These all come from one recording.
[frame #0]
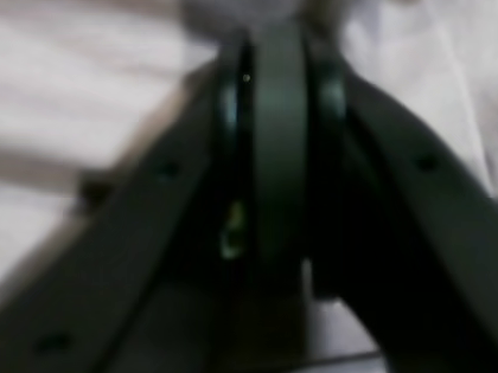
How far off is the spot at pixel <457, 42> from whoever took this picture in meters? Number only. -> 0.119
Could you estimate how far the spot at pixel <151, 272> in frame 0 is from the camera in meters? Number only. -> 0.070
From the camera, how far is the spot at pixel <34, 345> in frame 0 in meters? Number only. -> 0.062
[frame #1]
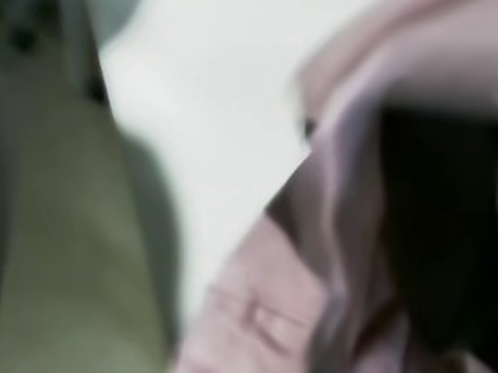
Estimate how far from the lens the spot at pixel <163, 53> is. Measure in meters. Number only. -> 0.353
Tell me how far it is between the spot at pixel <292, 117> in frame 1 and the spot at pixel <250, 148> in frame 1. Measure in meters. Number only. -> 0.024
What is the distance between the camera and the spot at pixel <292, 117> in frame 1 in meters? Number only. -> 0.291
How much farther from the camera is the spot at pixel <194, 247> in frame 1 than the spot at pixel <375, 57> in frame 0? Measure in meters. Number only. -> 0.181
